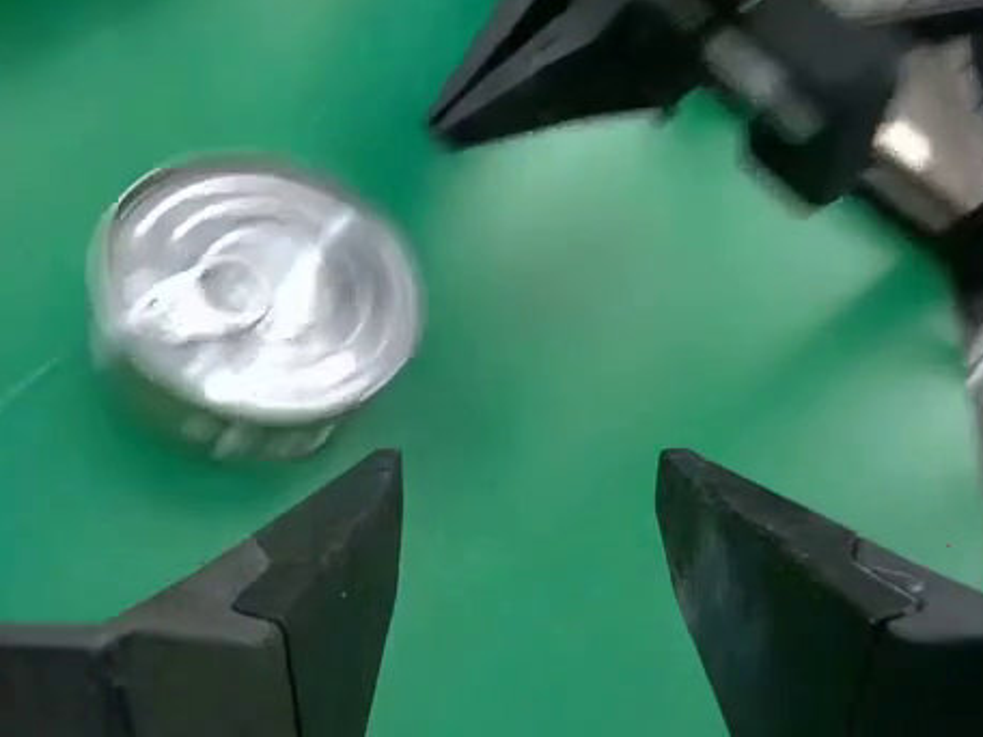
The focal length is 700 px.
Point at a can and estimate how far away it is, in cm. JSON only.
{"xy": [253, 304], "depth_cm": 17.9}
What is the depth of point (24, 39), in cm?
23.3
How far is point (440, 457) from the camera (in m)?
0.220
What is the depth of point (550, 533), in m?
0.224
